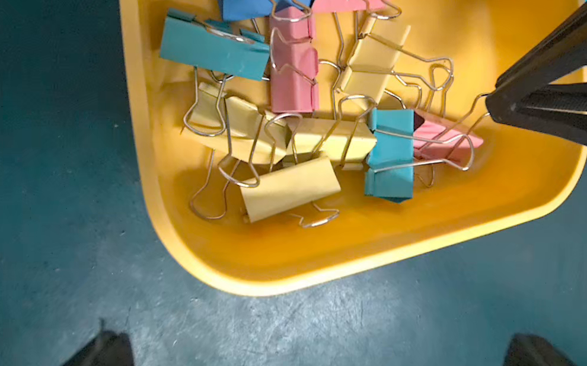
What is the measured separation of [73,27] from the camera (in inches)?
7.32

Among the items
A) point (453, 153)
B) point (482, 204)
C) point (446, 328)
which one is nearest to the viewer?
point (482, 204)

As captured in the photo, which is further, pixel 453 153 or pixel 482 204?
pixel 453 153

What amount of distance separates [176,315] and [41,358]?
0.194 ft

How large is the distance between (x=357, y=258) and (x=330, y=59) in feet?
0.37

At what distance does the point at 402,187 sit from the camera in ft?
0.76

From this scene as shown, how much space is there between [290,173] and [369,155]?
0.178 feet

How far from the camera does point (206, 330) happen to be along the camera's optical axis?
22.5cm

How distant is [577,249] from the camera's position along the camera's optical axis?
315 millimetres

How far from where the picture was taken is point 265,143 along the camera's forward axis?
0.659ft

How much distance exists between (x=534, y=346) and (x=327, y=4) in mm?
177

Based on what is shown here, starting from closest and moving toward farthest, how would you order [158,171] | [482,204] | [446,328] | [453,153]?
1. [158,171]
2. [482,204]
3. [453,153]
4. [446,328]

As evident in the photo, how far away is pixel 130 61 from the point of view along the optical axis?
0.14 meters

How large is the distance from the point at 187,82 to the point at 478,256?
0.22 meters

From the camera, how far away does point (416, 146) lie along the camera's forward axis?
242 millimetres

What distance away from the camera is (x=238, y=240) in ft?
0.64

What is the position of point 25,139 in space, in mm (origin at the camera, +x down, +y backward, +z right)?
(-20, -187, -120)

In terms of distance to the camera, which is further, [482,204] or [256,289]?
[482,204]

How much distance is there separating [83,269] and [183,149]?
0.07 m

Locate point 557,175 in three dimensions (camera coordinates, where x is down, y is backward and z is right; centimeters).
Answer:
(-0.4, -22.1, 15.3)

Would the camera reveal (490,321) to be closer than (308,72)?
No

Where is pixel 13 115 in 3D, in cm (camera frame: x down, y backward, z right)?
(-2.9, -18.4, -12.4)

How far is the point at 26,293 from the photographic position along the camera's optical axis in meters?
0.20
